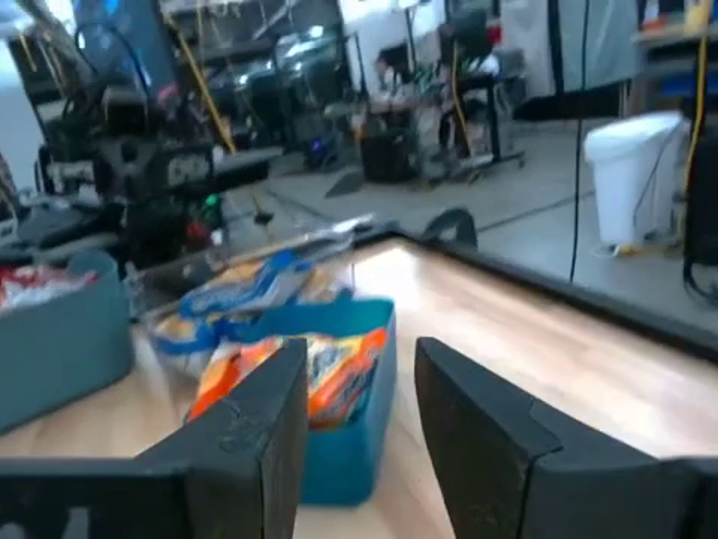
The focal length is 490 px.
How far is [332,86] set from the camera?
17.891 ft

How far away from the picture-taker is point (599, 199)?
2.524 metres

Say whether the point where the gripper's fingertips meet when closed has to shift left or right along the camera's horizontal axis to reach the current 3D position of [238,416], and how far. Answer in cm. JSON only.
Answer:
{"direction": "left", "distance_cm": 1.9}

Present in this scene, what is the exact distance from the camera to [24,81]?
431.9cm

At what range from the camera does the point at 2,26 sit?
4181 millimetres

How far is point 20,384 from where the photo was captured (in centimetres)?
45.0

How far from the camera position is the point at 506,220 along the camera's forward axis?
3.220 meters

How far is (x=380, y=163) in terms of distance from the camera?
15.557 feet

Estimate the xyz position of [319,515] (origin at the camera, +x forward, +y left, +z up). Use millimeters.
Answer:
(300, 25, -154)

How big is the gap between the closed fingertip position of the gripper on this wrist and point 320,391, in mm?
207

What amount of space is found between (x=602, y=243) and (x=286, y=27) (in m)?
4.193

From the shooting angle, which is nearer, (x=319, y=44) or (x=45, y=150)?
(x=45, y=150)

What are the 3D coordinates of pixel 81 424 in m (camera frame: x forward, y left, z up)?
(0.445, 0.269, -0.150)

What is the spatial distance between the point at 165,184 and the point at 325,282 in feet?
0.724

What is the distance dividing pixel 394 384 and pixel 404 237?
1.332ft

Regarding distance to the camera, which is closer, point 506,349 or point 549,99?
point 506,349

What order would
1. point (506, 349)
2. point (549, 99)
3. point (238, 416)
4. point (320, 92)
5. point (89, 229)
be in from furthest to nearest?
point (320, 92) > point (549, 99) > point (89, 229) > point (506, 349) > point (238, 416)

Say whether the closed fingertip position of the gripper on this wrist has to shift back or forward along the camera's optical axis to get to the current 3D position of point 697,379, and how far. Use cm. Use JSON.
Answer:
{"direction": "forward", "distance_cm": 25.6}

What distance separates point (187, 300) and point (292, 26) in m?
5.511

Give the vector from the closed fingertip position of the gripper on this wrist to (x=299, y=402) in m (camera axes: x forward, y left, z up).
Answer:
(-0.025, 0.012, -0.004)

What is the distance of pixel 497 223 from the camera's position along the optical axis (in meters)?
3.213

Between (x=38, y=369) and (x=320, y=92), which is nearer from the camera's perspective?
(x=38, y=369)

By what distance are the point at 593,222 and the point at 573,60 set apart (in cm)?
240.3

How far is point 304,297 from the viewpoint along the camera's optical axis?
518 mm

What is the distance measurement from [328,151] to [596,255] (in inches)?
145.58

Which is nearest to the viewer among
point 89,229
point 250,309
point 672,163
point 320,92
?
point 250,309

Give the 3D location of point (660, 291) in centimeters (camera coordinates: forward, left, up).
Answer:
(204.6, -121.6, -8.9)
